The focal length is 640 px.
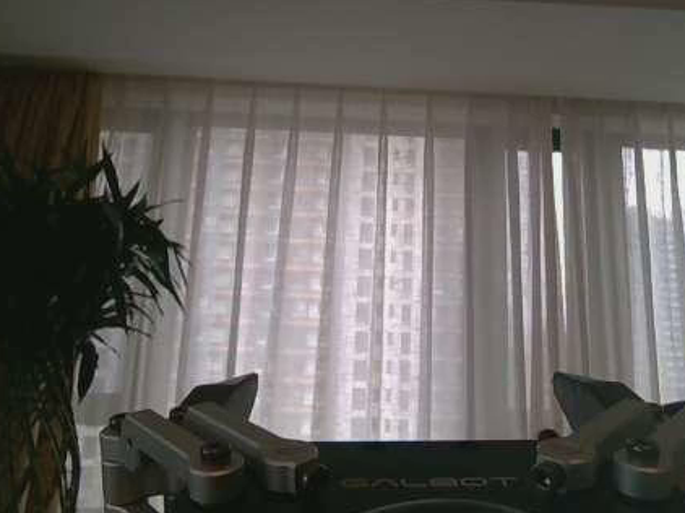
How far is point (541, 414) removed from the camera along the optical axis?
250.4cm

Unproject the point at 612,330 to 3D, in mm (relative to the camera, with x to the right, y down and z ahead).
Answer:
(1111, 303, 2582)

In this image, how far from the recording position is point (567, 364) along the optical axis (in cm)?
246.8

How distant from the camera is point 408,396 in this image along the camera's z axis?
8.256 ft

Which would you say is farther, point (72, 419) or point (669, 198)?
point (669, 198)

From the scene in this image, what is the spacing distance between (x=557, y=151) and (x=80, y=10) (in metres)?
1.953

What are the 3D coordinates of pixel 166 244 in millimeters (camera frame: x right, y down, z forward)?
(-568, -41, 2106)

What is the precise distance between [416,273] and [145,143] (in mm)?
1280

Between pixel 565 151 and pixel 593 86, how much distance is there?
12.98 inches

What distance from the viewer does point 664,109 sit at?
2.779m

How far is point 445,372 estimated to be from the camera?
8.314ft

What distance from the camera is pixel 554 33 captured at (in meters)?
2.086

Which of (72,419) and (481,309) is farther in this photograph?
(481,309)

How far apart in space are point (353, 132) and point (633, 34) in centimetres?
116.9

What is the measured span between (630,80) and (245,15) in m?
1.484

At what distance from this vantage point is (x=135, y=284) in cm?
255.4

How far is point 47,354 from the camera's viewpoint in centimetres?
183.6

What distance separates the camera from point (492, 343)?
2.558m

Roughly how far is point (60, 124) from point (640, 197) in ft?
8.006

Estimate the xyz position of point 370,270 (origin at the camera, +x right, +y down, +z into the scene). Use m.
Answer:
(0.119, 0.055, 2.620)

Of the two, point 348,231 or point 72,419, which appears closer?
point 72,419
